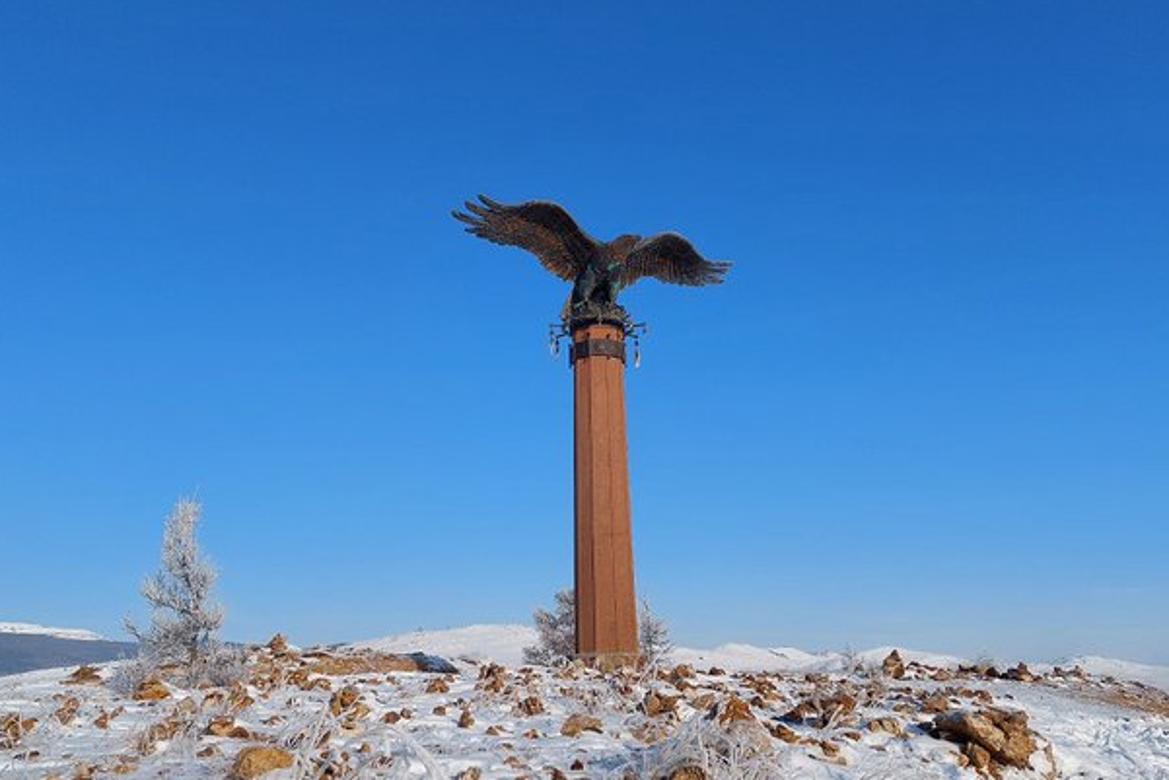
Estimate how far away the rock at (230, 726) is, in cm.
579.7
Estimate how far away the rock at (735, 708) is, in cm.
598.0
